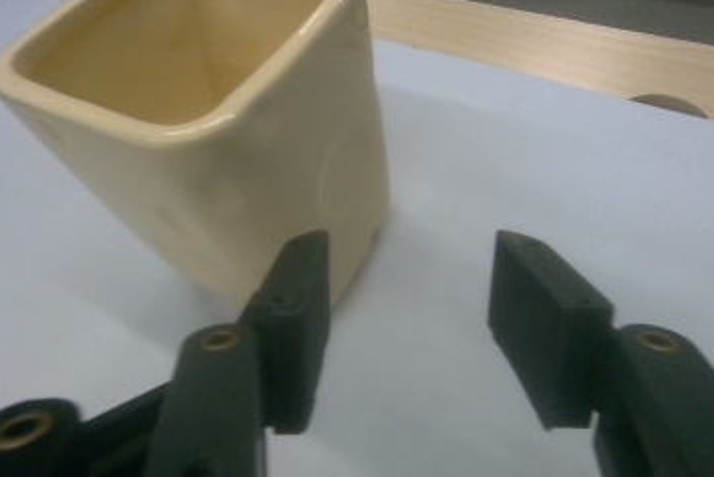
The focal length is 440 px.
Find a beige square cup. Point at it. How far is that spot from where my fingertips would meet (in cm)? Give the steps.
Where the fingertips would meet: at (405, 269), depth ~ 11.2 cm
Beige square cup: at (196, 97), depth ~ 17.4 cm
Ahead = object depth - fingertip depth = 17.4 - 11.2 = 6.2 cm
Right of the fingertips ~ -7.9 cm
Down from the fingertips ~ -6.4 cm
Distance = sqrt(ahead**2 + right**2 + down**2) = sqrt(6.2**2 + (-7.9)**2 + (-6.4)**2) = 11.9 cm
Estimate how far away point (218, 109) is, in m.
0.09
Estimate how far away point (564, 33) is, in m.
0.31
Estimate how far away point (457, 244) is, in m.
0.20
